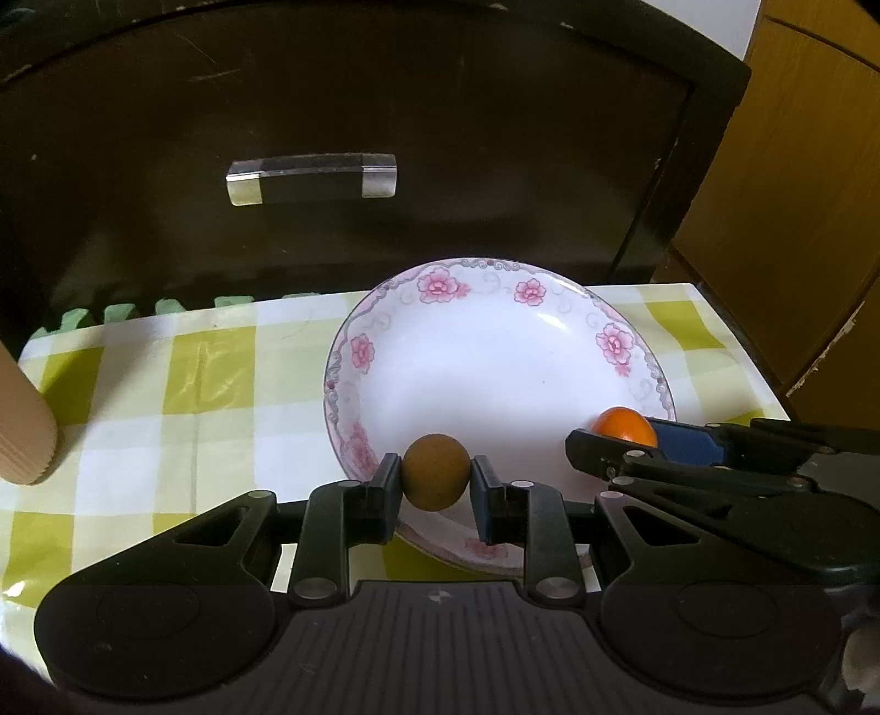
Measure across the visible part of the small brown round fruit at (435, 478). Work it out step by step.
Actual size ~ 2.8 cm
Endpoints: (435, 434), (435, 510)
Size in pixels = 510 - 434 = 76 px
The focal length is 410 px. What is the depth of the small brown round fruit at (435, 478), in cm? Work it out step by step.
Distance = focal length * actual size / size in pixels = 410 * 2.8 / 76 = 15.1 cm
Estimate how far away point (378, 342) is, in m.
0.218
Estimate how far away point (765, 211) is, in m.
0.526
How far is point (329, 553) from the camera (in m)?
0.072
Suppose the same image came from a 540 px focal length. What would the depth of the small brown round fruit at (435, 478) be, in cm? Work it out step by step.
Distance = focal length * actual size / size in pixels = 540 * 2.8 / 76 = 19.9 cm
